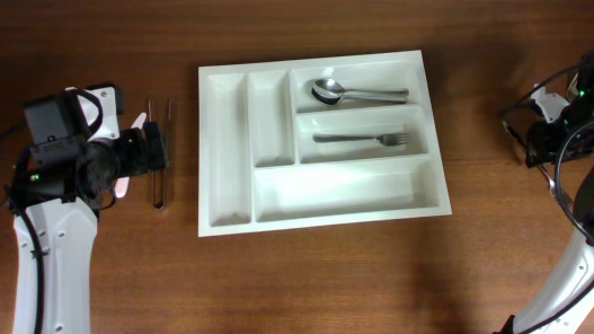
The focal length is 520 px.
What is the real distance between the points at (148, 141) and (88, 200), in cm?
19.2
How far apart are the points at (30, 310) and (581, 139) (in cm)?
78.5
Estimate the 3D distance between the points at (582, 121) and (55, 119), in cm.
73.4
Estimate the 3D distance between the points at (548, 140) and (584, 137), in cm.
5.5
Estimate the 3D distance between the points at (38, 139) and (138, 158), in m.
0.149
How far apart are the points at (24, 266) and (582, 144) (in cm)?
81.5
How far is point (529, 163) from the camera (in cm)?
92.9
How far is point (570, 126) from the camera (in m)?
0.817
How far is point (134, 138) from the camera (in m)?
0.696
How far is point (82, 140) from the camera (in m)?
0.614
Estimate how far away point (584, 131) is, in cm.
80.8
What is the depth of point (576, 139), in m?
0.828
